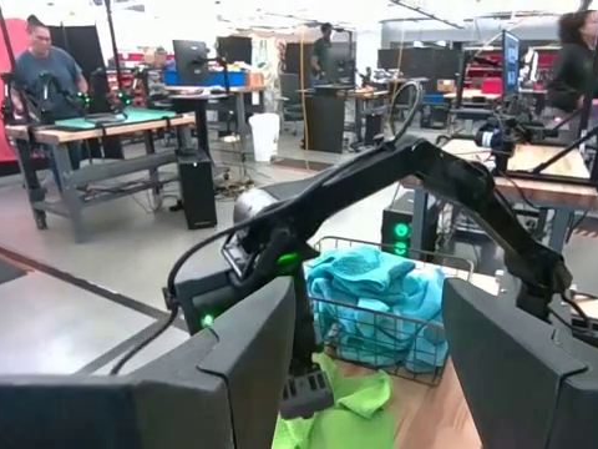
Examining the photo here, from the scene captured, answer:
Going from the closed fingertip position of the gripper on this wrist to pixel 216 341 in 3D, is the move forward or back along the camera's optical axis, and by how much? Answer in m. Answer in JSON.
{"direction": "back", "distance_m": 0.037}

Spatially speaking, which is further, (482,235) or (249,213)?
(482,235)

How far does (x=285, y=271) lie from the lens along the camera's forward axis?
421 millimetres

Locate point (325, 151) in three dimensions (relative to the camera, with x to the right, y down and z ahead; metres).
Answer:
(0.406, -1.072, 5.955)

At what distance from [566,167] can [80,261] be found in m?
3.12

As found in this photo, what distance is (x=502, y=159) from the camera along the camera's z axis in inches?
65.13

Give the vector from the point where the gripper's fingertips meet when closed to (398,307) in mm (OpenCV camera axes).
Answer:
(126, 102, 473)

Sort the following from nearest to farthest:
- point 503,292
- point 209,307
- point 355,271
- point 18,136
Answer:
point 209,307 < point 355,271 < point 503,292 < point 18,136

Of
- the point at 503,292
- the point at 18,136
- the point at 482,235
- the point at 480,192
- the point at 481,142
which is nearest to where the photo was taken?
the point at 480,192

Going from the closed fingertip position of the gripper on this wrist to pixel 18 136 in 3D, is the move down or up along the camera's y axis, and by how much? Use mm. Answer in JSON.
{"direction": "up", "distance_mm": 706}

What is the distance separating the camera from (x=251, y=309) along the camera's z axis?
85 mm

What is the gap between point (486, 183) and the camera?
48.3 cm

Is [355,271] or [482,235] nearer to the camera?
[355,271]

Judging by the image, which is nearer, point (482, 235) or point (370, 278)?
point (370, 278)

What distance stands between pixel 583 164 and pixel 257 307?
2111mm

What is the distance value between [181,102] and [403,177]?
385.1 centimetres

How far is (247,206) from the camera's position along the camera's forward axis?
1.382ft

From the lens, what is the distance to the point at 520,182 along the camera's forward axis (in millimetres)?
1582

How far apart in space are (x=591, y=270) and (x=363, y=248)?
274.2 centimetres

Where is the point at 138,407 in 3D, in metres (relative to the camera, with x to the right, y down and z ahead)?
(-0.014, 0.016, 0.037)

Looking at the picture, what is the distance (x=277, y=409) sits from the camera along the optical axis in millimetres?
87

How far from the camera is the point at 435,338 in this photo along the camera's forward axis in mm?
546

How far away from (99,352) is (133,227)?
1.76m

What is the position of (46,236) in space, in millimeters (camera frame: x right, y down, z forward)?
(-2090, 100, 3547)

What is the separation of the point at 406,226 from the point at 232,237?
1953mm

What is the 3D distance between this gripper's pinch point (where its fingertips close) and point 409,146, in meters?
0.36

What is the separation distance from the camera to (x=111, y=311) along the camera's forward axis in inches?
96.24
